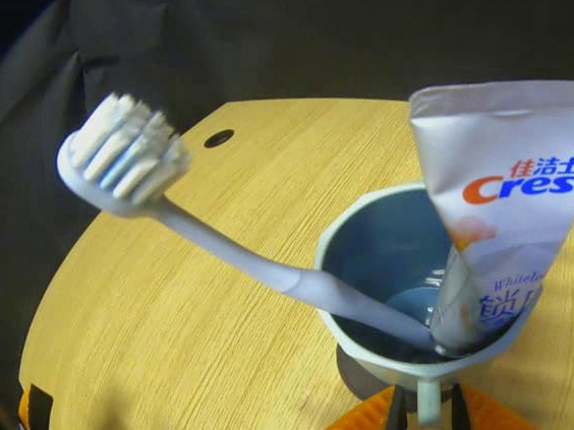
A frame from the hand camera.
**Question:** Distance from camera to the surface at column 268, row 406: does it exceed 26 cm?
a: Yes
b: No
**Answer:** b

**Question:** Tell me if the surface at column 158, row 359 is farther away than the surface at column 277, row 115.
a: No
b: Yes
**Answer:** a

**Question:** How far off is the surface at column 409, row 1 from whoever took this picture?
a: 25.4 cm
b: 11.8 cm
**Answer:** a

**Question:** As seen in the photo, which lies farther from the camera: the surface at column 291, row 356 or the surface at column 444, row 21?
a: the surface at column 444, row 21
b: the surface at column 291, row 356
**Answer:** a

**Question:** Given 40 cm, is the surface at column 176, row 89 nearer the camera than that?
a: Yes
b: No
**Answer:** b

